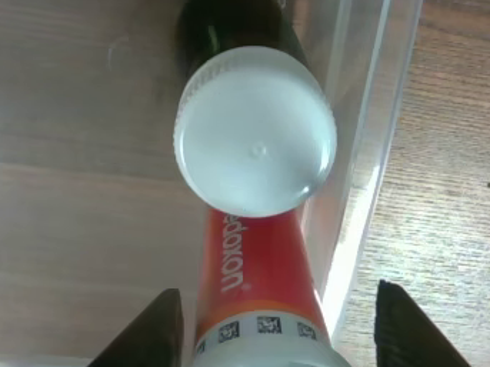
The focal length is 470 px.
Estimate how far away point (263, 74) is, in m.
0.077
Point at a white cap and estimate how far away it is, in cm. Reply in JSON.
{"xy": [255, 130], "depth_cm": 8.0}
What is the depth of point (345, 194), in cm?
21.8
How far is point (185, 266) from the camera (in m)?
0.231
